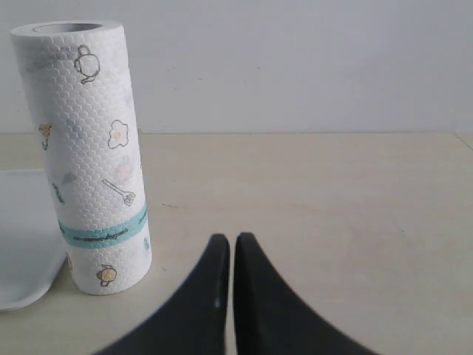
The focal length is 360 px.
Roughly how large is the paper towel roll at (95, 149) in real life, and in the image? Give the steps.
Real size ~ 25.4 cm
Edge pixels: (64, 22), (130, 286)
Apparent size = sqrt((130 - 64)**2 + (286 - 22)**2) = 272 px
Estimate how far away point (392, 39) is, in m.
0.613
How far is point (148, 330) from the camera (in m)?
0.065
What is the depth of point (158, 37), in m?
0.624
